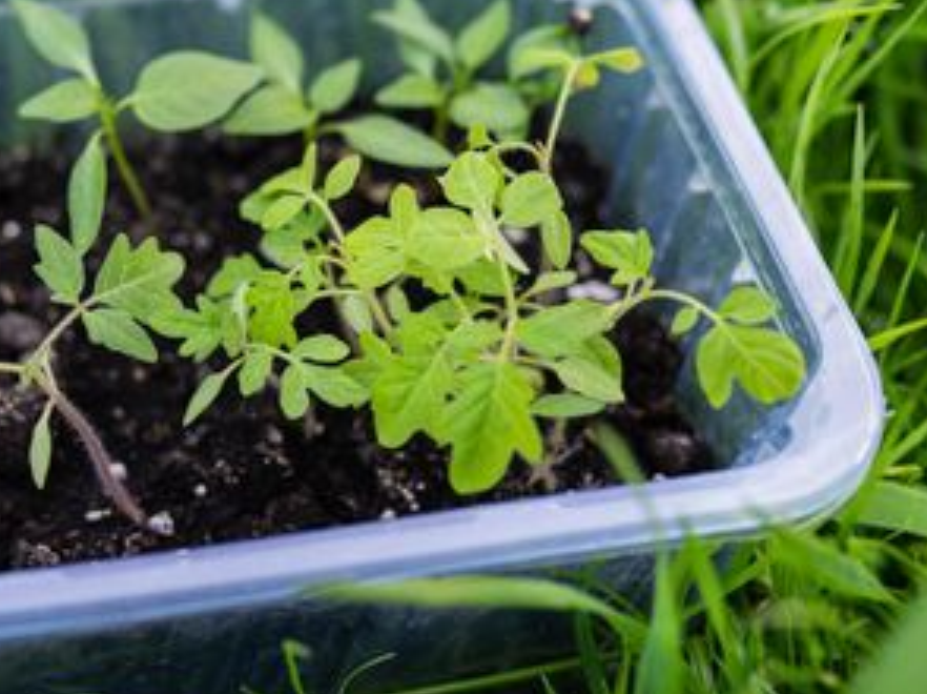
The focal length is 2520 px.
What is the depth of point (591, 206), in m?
0.413
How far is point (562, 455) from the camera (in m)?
0.374
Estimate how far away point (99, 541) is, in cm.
36.8
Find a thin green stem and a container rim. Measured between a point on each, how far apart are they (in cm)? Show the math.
Thin green stem: pixel (93, 449), depth ≈ 35.9 cm
Container rim: pixel (225, 569), depth ≈ 33.4 cm
Offset in the image plane ≈ 2.3 cm
Depth offset = 35.9 - 33.4 = 2.5 cm
Total distance = sqrt(offset in the image plane^2 + depth offset^2) = sqrt(2.3^2 + 2.5^2) = 3.4 cm
